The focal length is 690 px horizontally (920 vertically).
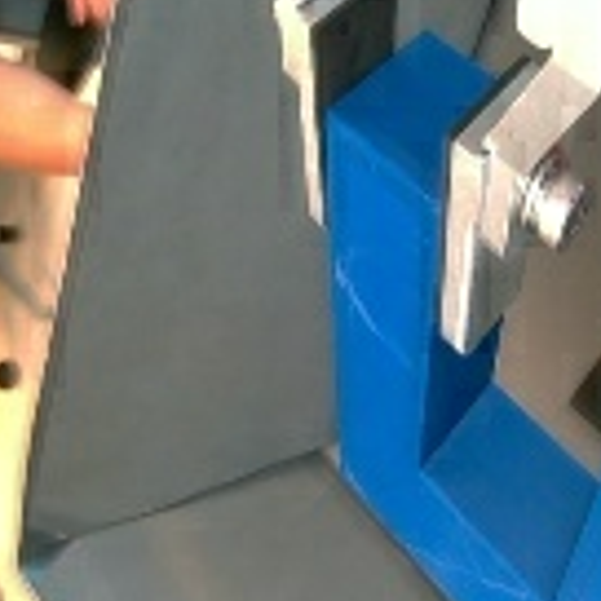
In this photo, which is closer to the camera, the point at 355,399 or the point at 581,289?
the point at 355,399

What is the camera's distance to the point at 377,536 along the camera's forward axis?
1.648 ft

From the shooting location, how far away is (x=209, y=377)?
1.640 feet

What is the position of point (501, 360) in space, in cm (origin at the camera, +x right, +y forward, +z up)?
(12.8, 42.9, -2.8)

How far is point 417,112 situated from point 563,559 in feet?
0.271

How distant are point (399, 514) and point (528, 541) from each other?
38 mm

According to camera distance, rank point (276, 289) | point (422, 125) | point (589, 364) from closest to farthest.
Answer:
point (422, 125) → point (589, 364) → point (276, 289)

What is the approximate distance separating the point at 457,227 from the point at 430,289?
0.77 inches

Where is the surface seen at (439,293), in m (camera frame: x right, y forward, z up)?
(0.027, 0.130, 0.001)

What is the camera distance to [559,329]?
15.96 inches

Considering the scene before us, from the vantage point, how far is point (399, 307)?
0.141 m

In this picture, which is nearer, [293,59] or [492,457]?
[293,59]

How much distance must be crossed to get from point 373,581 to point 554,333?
0.187 metres

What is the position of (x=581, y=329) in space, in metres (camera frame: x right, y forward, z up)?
(0.167, 0.396, -0.012)

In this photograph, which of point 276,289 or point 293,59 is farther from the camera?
point 276,289

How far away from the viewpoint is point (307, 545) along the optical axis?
50.5 cm

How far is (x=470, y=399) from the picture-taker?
0.566ft

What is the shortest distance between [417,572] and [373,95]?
394mm

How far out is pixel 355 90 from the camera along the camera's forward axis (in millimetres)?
139

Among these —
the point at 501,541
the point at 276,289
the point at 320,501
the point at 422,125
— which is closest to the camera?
the point at 422,125

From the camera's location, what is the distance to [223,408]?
511 millimetres

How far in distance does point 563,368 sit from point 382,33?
30.7 centimetres

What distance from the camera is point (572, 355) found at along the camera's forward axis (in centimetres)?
39.9
